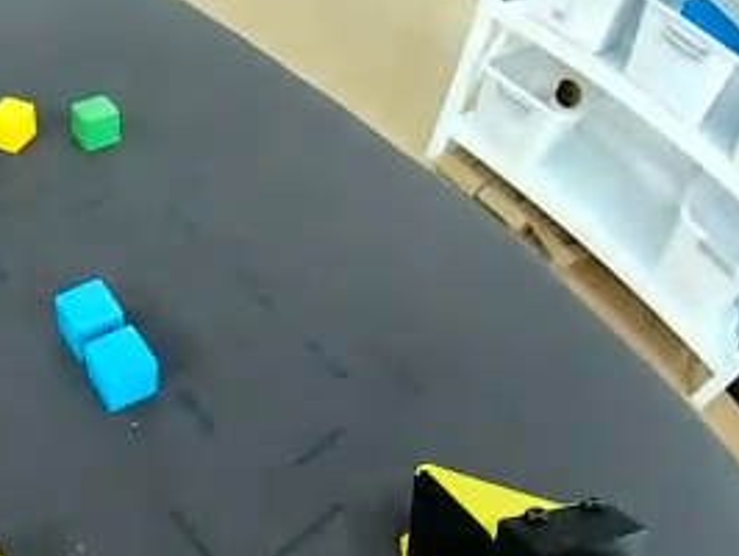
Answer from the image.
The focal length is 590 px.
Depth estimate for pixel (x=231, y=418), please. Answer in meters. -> About 0.311 m
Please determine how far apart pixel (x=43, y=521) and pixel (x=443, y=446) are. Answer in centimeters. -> About 22.5 cm
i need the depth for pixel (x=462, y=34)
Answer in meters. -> About 2.585 m
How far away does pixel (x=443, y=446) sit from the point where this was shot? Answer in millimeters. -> About 339 mm
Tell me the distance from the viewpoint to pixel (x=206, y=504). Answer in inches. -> About 10.8 in
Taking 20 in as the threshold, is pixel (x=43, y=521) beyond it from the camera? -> No
